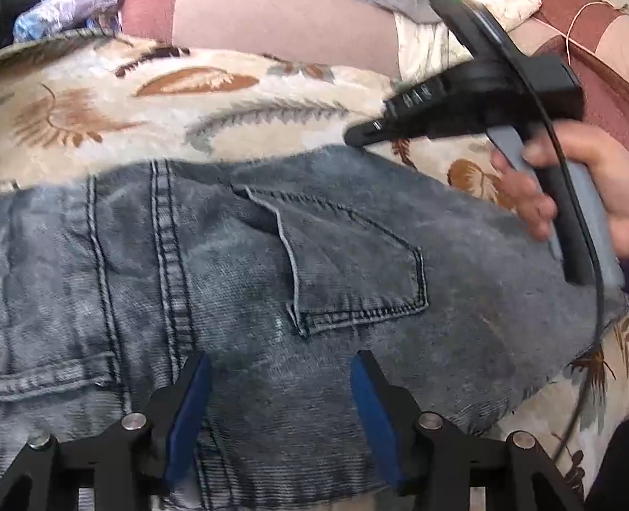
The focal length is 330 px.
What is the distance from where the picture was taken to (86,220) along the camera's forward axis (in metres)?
0.133

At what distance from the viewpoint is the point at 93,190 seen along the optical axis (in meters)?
0.146

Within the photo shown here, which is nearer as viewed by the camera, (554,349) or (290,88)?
(554,349)

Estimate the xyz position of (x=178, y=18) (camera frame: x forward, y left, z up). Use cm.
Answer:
(41.2, 20.9, 39.8)

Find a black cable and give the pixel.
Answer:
(599, 290)

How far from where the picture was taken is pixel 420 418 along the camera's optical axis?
7.5 centimetres

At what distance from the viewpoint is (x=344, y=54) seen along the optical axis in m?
0.534

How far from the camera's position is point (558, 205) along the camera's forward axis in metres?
0.154

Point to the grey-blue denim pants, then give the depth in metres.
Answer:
(258, 290), 0.137 metres

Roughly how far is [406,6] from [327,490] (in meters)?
0.709

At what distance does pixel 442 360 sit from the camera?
167 millimetres

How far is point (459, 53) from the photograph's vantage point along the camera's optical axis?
546 mm

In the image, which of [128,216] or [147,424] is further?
[128,216]

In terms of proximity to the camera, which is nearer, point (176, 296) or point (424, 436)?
point (424, 436)

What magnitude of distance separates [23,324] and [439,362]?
205mm

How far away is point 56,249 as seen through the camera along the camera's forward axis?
4.77 inches

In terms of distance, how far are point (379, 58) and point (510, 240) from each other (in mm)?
450

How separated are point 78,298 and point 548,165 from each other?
0.818 ft

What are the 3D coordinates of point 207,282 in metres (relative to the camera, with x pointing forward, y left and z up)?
(0.134, 0.045, -0.011)

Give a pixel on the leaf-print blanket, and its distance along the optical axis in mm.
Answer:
(74, 117), 259 mm
